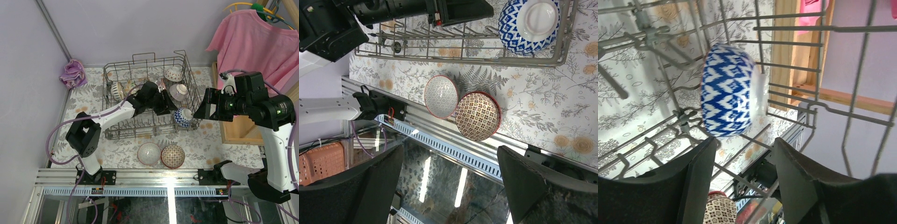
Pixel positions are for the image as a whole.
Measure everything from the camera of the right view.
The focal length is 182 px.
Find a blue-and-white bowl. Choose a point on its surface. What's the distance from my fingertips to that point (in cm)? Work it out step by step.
Where the fingertips would meet: pixel (743, 137), depth ≈ 14.9 cm
Blue-and-white bowl: pixel (729, 91), depth ≈ 17.6 cm
Ahead = object depth - fingertip depth = 17.6 - 14.9 = 2.7 cm
Right of the fingertips ≈ -1.5 cm
Down from the fingertips ≈ -4.1 cm
Straight-line distance = sqrt(ahead^2 + right^2 + down^2) = sqrt(2.7^2 + (-1.5)^2 + (-4.1)^2) = 5.1 cm
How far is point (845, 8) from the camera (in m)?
0.51
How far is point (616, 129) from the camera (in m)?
0.21
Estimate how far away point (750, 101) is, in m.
0.19
